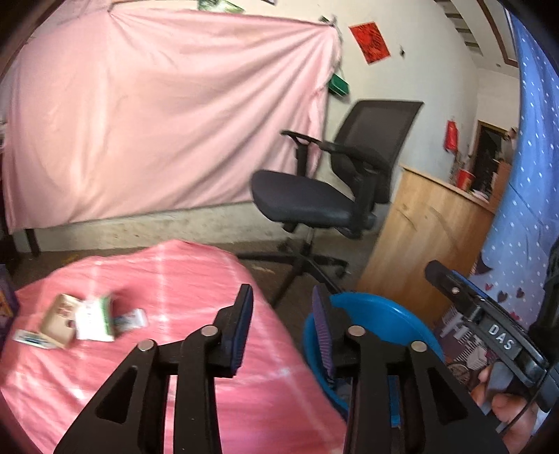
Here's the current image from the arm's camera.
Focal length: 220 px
<question>Please report the distance between the lens and the blue bin at (377, 311). Measure in inches. A rough figure will do. Number only.</question>
<answer>15</answer>
<question>Please tell me the depth of the surface at (277, 81) as seen from the camera. Measure in inches. A rough figure will do. Number only.</question>
<answer>35</answer>
<question>What is the depth value of the pink sheet at (167, 115) in inches? A rough figure will do. Number only.</question>
<answer>30</answer>
<question>Which has the lower depth value, the pink striped cloth at (209, 279) or the wooden cabinet at (426, 238)?</question>
<answer>pink striped cloth</answer>
<question>Measure the straight-line distance from the pink sheet at (167, 115) to the blue bin at (377, 311). Measure in inches. A rough figure will do. Number only.</question>
<answer>42</answer>
